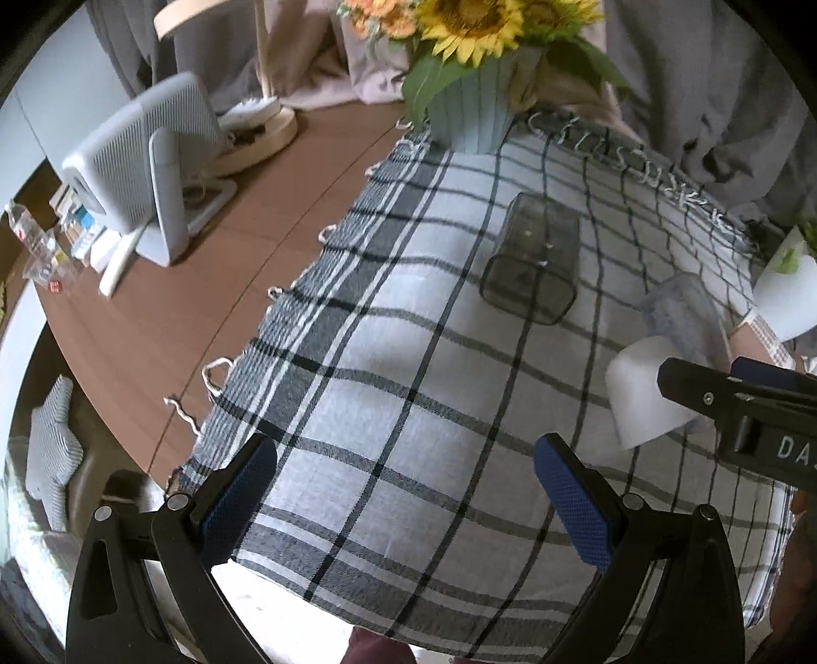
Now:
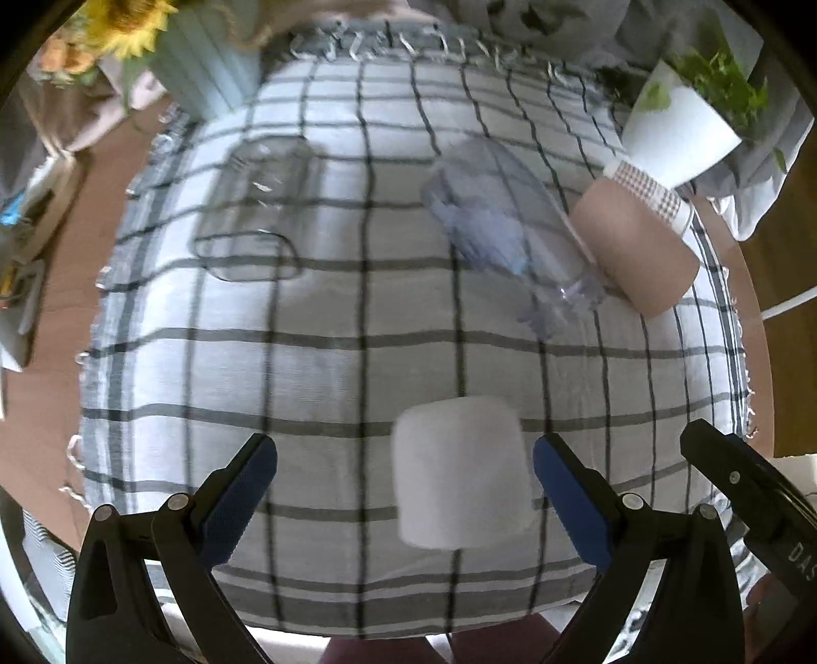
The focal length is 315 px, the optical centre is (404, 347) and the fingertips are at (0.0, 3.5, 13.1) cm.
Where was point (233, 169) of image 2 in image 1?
[523, 215]
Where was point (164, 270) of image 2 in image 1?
[418, 261]
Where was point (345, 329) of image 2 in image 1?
[575, 381]
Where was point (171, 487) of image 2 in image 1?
[353, 459]
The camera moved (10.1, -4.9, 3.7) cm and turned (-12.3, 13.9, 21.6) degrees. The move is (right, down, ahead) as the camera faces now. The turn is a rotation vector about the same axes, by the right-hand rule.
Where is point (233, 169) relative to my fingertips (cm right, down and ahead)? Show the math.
Match in image 1: (523, 215)
Lens distortion: too large to triangulate
Depth by eye ≈ 15.2 cm
Right of the camera ≈ -10.7 cm
Down from the camera ≈ -11.1 cm
From the fingertips = (right, down, depth) − fingertips = (-10.7, -11.1, 15.2) − (0.0, 3.5, 13.1) = (-10.7, -14.6, 2.1) cm
If I closed now, would that point be between the fingertips? no
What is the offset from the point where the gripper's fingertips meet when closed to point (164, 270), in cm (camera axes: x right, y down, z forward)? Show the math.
Match in image 1: (418, 261)
Lens distortion: too large to triangulate
Depth by eye ≈ 18.5 cm
Right of the camera ≈ -18.5 cm
Down from the camera ≈ -5.9 cm
From the fingertips = (right, down, depth) − fingertips = (-18.5, -5.9, 18.5) − (0.0, 3.5, 13.1) = (-18.5, -9.4, 5.4) cm
If I closed now, would that point be between the fingertips? no
